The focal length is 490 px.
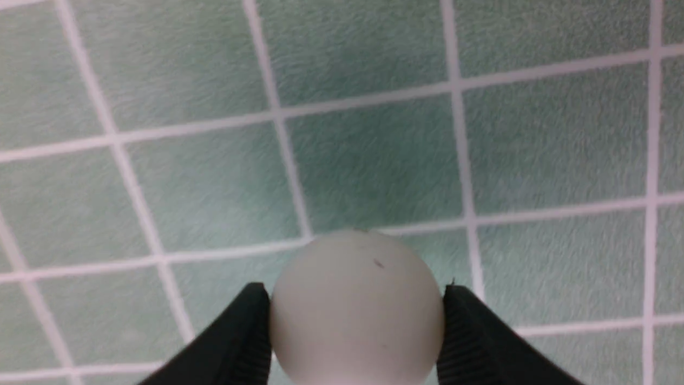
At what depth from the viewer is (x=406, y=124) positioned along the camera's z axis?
0.132 m

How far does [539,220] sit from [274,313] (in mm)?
80

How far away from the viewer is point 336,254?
101 mm

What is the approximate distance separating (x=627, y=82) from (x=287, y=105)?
87mm

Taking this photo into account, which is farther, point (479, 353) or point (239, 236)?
point (239, 236)

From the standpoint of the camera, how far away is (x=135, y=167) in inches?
5.67

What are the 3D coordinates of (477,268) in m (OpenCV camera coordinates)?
(0.040, 0.023, 0.145)

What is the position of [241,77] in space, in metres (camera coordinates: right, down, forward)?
(-0.027, -0.031, 0.131)

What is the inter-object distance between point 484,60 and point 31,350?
0.178 m

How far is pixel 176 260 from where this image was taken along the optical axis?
0.154 m

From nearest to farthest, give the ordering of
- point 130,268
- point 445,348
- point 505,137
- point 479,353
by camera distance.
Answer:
point 479,353, point 445,348, point 505,137, point 130,268

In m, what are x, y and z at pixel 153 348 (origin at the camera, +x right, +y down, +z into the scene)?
(-0.064, 0.054, 0.168)

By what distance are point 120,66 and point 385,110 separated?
0.073 metres

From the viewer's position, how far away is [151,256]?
6.09 inches

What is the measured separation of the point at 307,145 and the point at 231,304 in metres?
0.052

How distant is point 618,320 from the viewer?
14.6 cm

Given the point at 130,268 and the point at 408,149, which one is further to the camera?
the point at 130,268

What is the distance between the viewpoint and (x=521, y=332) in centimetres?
15.1

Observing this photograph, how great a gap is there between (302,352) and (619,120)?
9.8 cm

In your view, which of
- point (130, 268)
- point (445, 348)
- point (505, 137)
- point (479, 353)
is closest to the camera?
point (479, 353)

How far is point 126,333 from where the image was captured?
16.6 centimetres

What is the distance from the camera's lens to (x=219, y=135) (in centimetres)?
13.8

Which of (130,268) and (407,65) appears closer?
(407,65)
